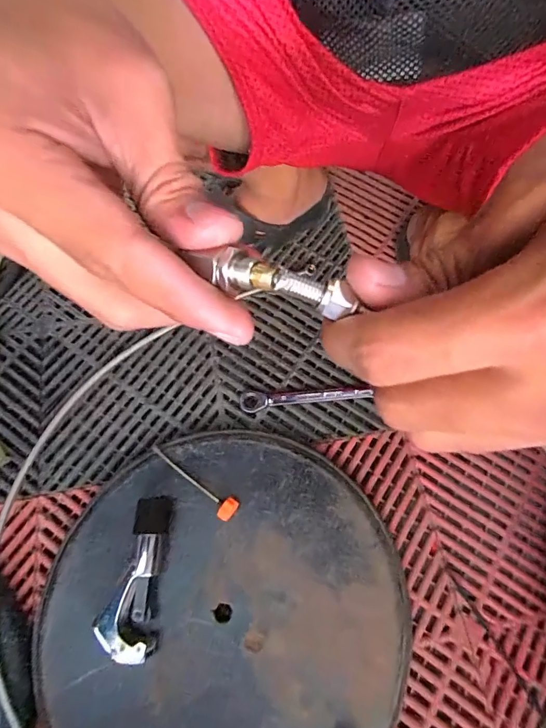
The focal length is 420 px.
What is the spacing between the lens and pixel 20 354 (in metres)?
0.500

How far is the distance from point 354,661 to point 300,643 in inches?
1.87

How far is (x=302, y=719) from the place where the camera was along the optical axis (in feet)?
1.148

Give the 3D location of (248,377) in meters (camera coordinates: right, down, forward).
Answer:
(-0.028, 0.016, 0.490)

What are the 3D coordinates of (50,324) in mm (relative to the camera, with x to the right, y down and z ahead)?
(-271, -48, 515)

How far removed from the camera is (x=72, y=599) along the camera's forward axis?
15.20 inches

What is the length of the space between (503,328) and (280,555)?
36.6 cm

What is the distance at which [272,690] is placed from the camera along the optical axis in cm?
35.8

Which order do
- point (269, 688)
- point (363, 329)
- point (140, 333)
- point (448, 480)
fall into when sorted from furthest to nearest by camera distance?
point (140, 333) → point (448, 480) → point (269, 688) → point (363, 329)

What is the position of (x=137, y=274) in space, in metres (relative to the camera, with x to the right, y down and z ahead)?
(-0.036, -0.024, 0.111)

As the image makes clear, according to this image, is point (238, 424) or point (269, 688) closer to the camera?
point (269, 688)

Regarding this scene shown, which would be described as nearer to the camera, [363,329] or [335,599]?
[363,329]

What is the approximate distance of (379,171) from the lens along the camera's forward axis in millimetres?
407

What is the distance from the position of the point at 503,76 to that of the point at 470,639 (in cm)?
46.5

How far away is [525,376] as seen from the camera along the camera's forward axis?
0.297 ft

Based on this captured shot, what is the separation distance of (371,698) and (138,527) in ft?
0.815

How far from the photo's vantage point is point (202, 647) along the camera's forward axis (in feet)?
1.219

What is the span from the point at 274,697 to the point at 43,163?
0.421m

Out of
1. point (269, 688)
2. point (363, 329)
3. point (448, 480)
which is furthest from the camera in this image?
point (448, 480)

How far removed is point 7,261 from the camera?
547 millimetres

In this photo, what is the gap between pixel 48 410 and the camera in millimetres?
476

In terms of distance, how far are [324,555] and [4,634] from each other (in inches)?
11.56

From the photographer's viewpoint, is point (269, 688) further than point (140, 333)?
No
